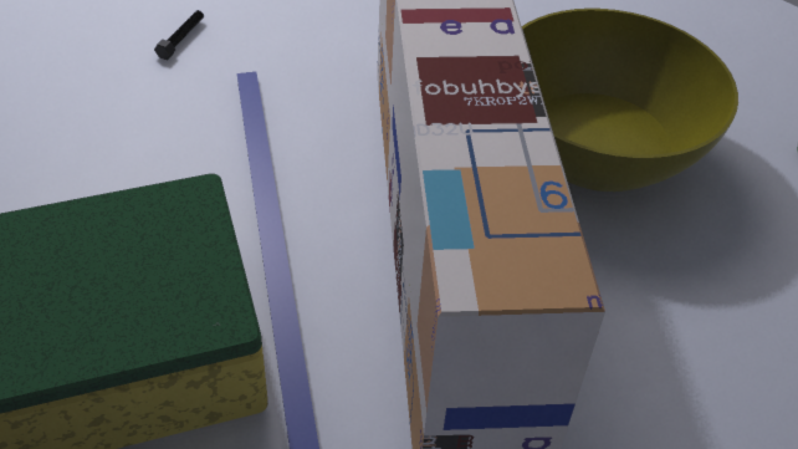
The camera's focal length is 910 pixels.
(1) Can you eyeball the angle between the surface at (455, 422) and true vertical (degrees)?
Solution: ~0 deg.
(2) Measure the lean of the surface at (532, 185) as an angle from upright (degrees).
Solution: ~90 deg.
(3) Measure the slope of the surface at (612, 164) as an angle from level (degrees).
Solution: ~78 deg.
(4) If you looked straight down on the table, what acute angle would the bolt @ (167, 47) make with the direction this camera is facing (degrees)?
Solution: ~19 deg.
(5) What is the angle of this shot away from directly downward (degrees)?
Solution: ~42 deg.
